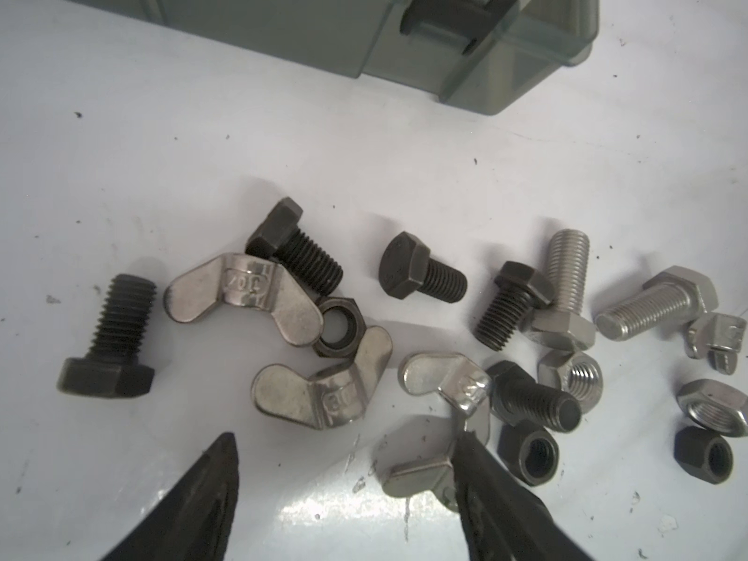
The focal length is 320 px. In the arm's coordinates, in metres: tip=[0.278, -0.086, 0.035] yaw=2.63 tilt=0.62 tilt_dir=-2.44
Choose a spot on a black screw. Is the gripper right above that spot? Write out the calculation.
Black screw: pixel (112, 335)
Where the gripper would land: (334, 435)
Error right in the image ≈ -0.067 m
Error up in the image ≈ 0.034 m
Image right, in the arm's axes = (cos(yaw), sin(yaw)) = (cos(2.63), sin(2.63)) = (-0.872, 0.490)
Image up, in the arm's axes = (-sin(yaw), cos(yaw)) = (-0.490, -0.872)
Move = error right × image right + error up × image up = -0.067 × (-0.872, 0.490) + 0.034 × (-0.490, -0.872) = (0.042, -0.062) m
Goal = tip + move = (0.278, -0.086) + (0.042, -0.062) = (0.320, -0.148) m
Distance to move = √(0.042² + (-0.062)²) = 0.075 m
Lined up (within 0.02 m)? 0.075 ≥ 0.02, so no
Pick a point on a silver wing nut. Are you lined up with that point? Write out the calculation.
Silver wing nut: pixel (427, 466)
Where the gripper would land: (334, 435)
Error right in the image ≈ 0.036 m
Error up in the image ≈ -0.014 m
Image right, in the arm's axes = (cos(yaw), sin(yaw)) = (cos(2.63), sin(2.63)) = (-0.872, 0.490)
Image up, in the arm's axes = (-sin(yaw), cos(yaw)) = (-0.490, -0.872)
Move = error right × image right + error up × image up = 0.036 × (-0.872, 0.490) + (-0.014) × (-0.490, -0.872) = (-0.025, 0.030) m
Goal = tip + move = (0.278, -0.086) + (-0.025, 0.030) = (0.253, -0.056) m
Distance to move = √((-0.025)² + 0.030²) = 0.039 m
Lined up (within 0.02 m)? 0.039 ≥ 0.02, so no
